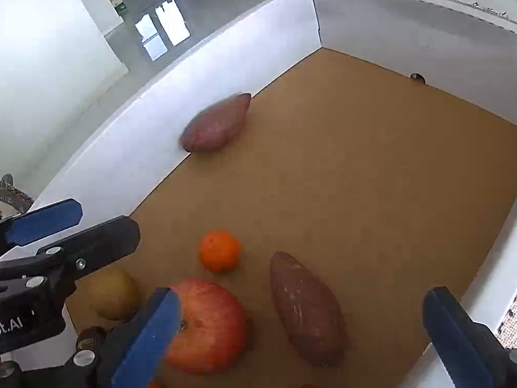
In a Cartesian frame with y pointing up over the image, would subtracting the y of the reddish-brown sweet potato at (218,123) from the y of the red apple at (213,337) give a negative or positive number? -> negative
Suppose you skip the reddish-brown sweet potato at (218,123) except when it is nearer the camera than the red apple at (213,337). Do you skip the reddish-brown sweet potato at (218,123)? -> yes
